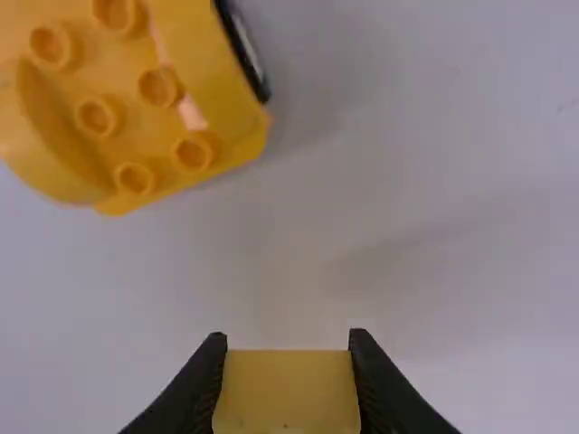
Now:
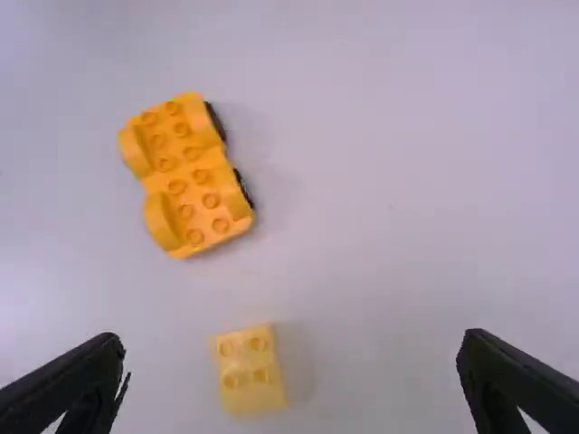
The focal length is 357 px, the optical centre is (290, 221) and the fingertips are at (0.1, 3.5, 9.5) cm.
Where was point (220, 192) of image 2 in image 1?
[180, 71]
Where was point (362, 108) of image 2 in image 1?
out of view
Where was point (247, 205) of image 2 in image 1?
[253, 101]
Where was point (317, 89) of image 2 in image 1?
out of view
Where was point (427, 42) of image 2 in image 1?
out of view
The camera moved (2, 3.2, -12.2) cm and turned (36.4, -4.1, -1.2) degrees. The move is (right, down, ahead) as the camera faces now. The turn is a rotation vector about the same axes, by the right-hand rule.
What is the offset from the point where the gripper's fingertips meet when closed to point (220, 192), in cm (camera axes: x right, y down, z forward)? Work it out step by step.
In image 1: (180, 71)
Lens distortion: small
Without the rotation = (180, 71) rotated by (-36.4, 4.1, 1.2) degrees = (214, 306)
Parallax in y = 306 − 192 = 114 px
Pixels from centre = 306 − 221 = 85 px
Depth = (focal length × move down − pixels from centre × move ahead) ÷ parallax = (357 × 3.2 − 85 × (-12.2)) ÷ 114 = (1142.4 − (-1037)) ÷ 114 = 2179.4 ÷ 114 = 19.1 cm
Right of the camera = (x − centre x) × depth ÷ focal length = (220 − 290) × 19.1 ÷ 357 = -3.7 cm
Down from the camera = (y − centre y) × depth ÷ focal length = (192 − 221) × 19.1 ÷ 357 = -1.6 cm
From the fingertips = (right, down, depth) − fingertips = (-3.7, -1.6, 19.1) − (0.1, 3.5, 9.5) = (-3.8, -5.1, 9.6) cm
Between the fingers? no
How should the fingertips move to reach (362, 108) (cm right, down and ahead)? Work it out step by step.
In image 1: out of view, so can't triangulate
Depth by eye ≈ 23.1 cm
Right of the camera = (x − centre x) × depth ÷ focal length = (362 − 290) × 23.1 ÷ 357 = 4.7 cm
Down from the camera = (y − centre y) × depth ÷ focal length = (108 − 221) × 23.1 ÷ 357 = -7.3 cm
From the fingertips = (right, down, depth) − fingertips = (4.7, -7.3, 23.1) − (0.1, 3.5, 9.5) = (4.6, -10.8, 13.6) cm
Between the fingers? no
